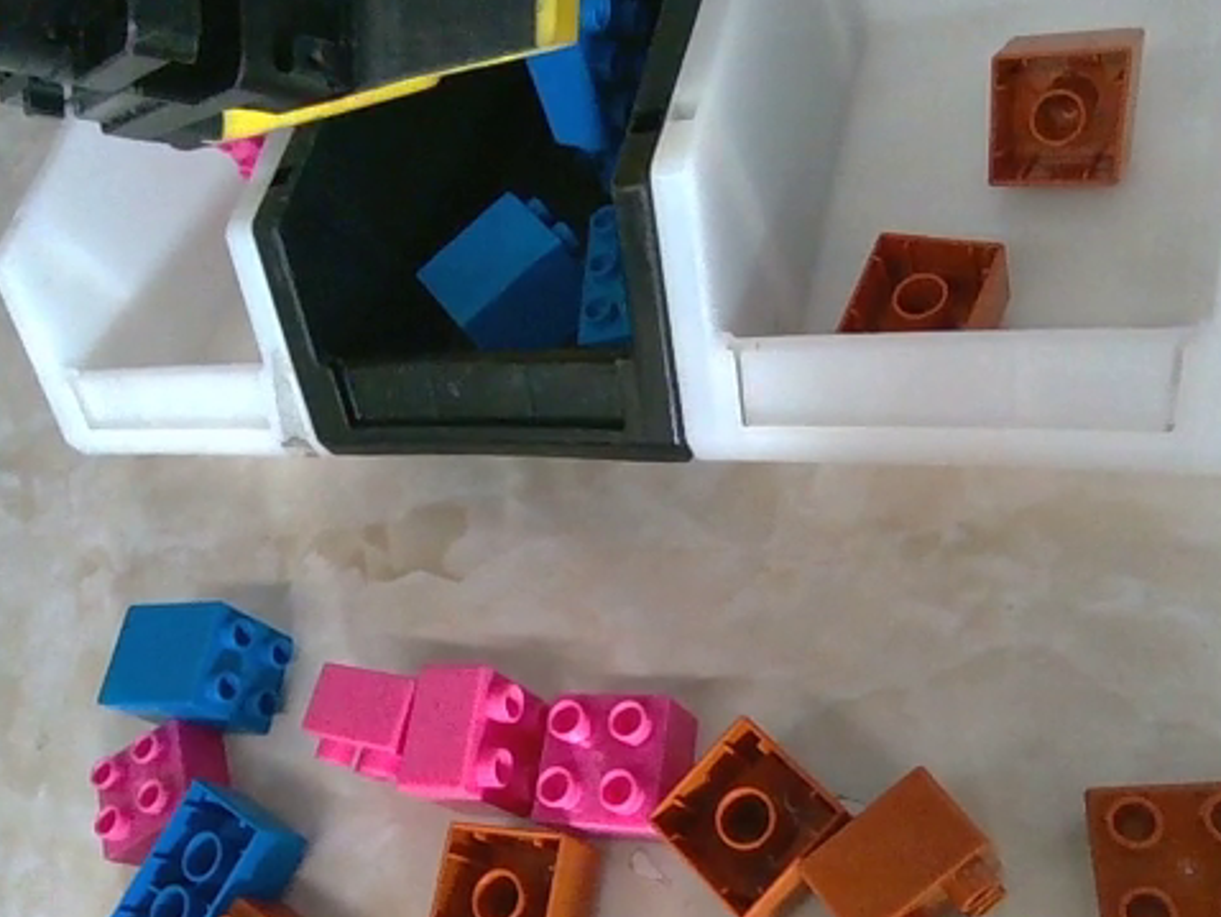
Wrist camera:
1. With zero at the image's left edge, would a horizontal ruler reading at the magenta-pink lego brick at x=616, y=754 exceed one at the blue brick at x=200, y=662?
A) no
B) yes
B)
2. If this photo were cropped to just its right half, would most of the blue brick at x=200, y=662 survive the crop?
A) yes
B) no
B)
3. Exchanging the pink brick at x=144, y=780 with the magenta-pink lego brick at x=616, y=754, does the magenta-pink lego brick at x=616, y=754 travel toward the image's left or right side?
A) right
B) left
B)
